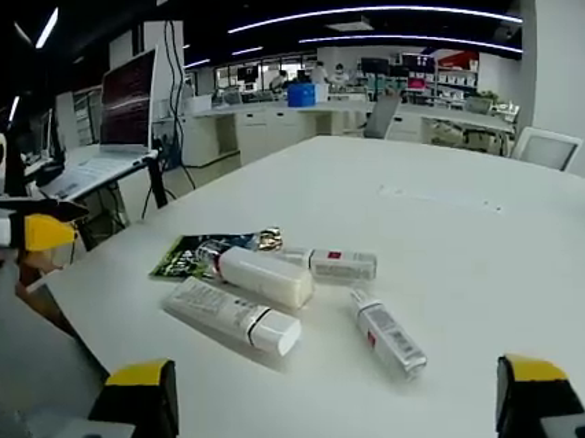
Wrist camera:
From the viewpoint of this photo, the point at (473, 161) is 81.3 cm away.
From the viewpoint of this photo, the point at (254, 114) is 293.5 cm away.
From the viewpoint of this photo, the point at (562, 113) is 154.1 cm away.
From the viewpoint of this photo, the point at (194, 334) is 29.1 cm away.
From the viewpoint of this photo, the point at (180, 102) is 349.6 cm away.
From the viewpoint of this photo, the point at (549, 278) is 28.3 cm away.
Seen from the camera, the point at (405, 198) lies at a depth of 56.4 cm.
